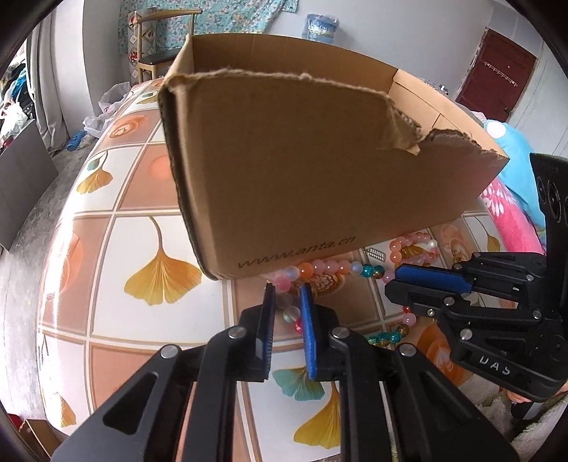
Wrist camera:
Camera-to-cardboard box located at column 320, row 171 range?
About 7.5 cm

